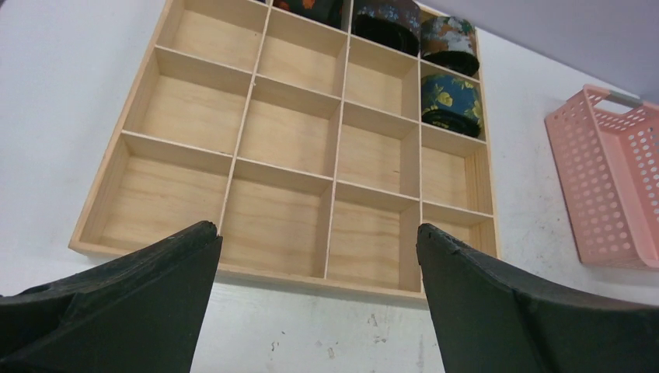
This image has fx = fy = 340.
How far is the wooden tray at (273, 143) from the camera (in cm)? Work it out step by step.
Physical size ≈ 44.9 cm
Edges: (117, 123), (489, 168)
Size in pixels = √((489 - 117)² + (168 - 123)²) = 375 px
Distance from the camera = focal length × physical size / size in pixels = 340 × 44.9 / 375 = 40.7 cm
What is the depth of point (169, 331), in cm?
10.3
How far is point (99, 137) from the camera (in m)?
0.356
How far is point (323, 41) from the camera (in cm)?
46.5
